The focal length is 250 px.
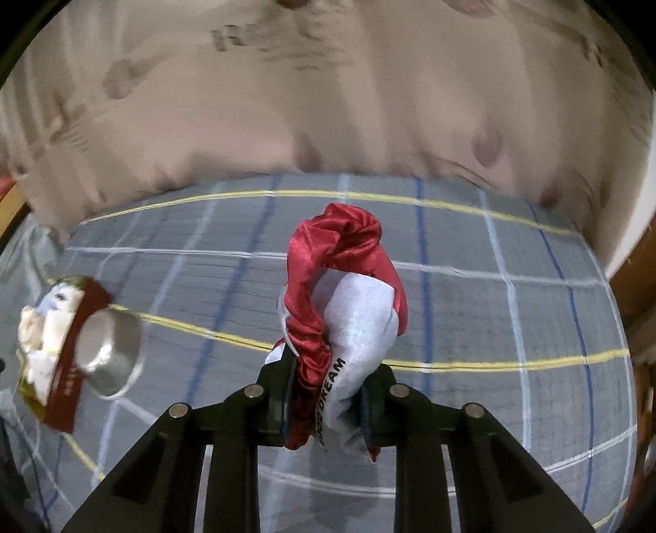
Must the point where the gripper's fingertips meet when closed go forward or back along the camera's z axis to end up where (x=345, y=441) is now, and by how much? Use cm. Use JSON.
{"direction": "back", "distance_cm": 4.7}

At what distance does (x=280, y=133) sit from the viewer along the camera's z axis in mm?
313

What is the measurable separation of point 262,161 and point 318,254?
0.34 metres

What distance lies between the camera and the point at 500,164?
286mm

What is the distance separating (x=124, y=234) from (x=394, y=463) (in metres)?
0.55

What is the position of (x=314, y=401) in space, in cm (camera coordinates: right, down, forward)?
(-0.5, 4.7, 9.0)

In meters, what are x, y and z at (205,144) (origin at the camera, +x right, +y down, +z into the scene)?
(-0.193, -0.213, 0.324)

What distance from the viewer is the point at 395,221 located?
299mm

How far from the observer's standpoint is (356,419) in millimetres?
84

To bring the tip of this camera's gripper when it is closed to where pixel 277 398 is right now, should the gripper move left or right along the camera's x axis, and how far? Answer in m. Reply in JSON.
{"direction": "left", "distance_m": 0.017}

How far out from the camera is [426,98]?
0.793 feet

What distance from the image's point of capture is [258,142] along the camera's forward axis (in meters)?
0.33

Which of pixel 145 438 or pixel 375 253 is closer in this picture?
pixel 145 438

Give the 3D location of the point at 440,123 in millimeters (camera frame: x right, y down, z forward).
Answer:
(152, -207, 265)

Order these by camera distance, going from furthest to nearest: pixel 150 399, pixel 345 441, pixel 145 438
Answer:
pixel 150 399 → pixel 345 441 → pixel 145 438

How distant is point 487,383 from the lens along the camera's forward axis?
6.84 inches

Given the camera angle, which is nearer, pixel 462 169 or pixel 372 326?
pixel 372 326

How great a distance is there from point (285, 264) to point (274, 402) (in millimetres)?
213

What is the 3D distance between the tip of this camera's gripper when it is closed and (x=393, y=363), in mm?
96

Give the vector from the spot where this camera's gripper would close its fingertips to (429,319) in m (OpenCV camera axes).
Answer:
(0.094, 0.001, 0.091)

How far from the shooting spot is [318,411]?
0.09m

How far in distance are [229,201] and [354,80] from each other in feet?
0.82

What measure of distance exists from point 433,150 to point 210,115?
32.8 centimetres

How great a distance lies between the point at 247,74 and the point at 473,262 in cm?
36.9

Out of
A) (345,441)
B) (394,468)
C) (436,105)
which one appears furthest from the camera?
(436,105)

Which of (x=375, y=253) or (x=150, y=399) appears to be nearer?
(x=375, y=253)

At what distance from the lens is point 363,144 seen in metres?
0.31
